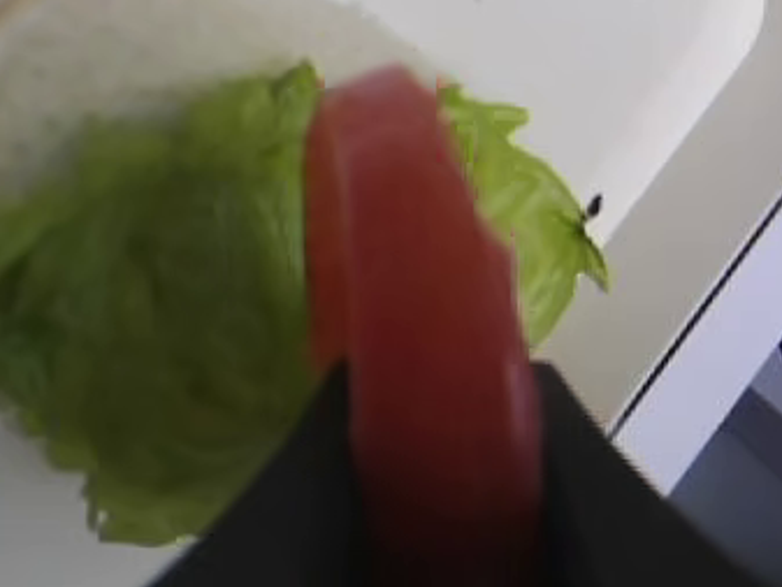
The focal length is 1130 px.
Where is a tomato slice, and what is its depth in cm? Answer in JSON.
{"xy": [407, 270], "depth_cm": 9.9}
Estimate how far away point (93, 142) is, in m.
0.154
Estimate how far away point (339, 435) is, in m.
0.099
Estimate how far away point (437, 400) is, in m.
0.095
